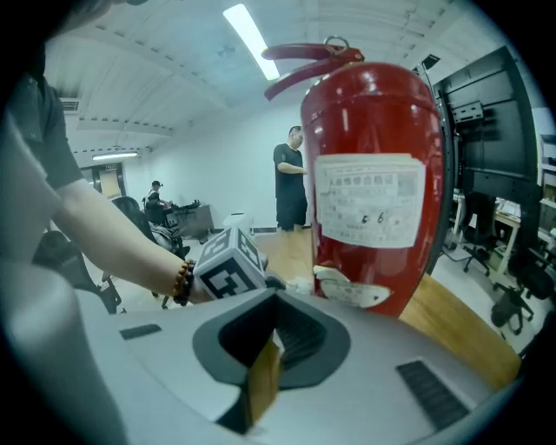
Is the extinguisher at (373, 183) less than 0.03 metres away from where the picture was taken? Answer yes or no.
No.
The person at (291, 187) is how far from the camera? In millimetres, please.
1349 millimetres.
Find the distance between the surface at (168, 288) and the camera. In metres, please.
0.148 metres.
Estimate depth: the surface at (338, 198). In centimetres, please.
8.1 centimetres.
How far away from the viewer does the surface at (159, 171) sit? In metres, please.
2.995 metres.
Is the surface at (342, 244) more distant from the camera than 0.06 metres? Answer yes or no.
Yes.
